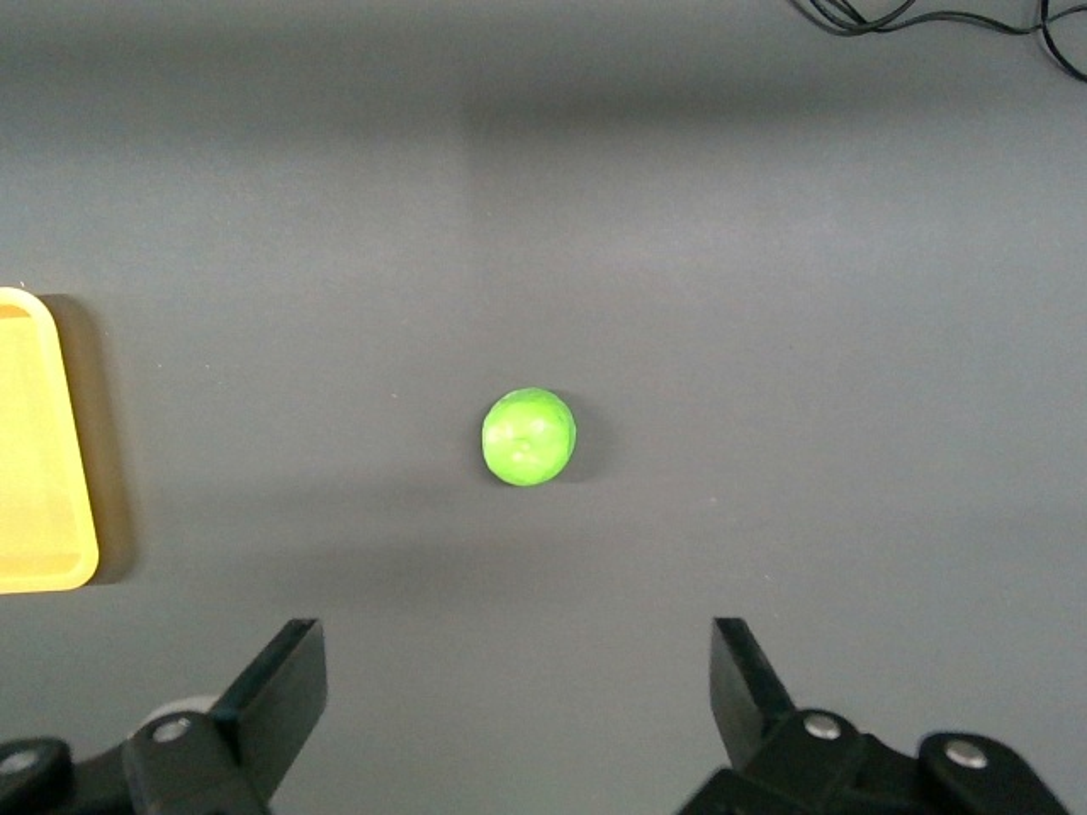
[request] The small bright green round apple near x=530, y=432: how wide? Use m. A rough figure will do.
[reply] It measures about 0.07 metres.
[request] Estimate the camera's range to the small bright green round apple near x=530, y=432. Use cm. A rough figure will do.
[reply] It's 50 centimetres away.
